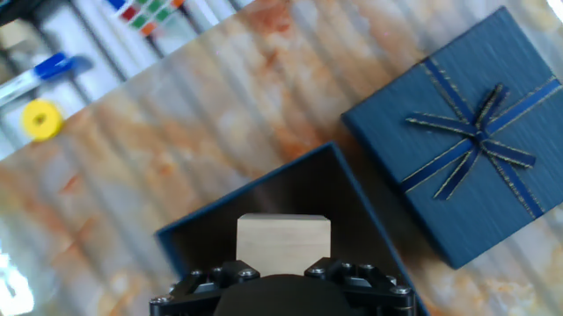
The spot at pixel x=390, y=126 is 0.033 m above the table.
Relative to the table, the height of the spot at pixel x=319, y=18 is 0.000 m.
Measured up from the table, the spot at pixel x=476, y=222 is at 0.032 m.
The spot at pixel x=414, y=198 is 0.033 m above the table.
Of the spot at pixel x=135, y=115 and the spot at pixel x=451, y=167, the spot at pixel x=135, y=115 is lower.
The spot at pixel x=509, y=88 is 0.034 m above the table.
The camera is 0.347 m above the table.
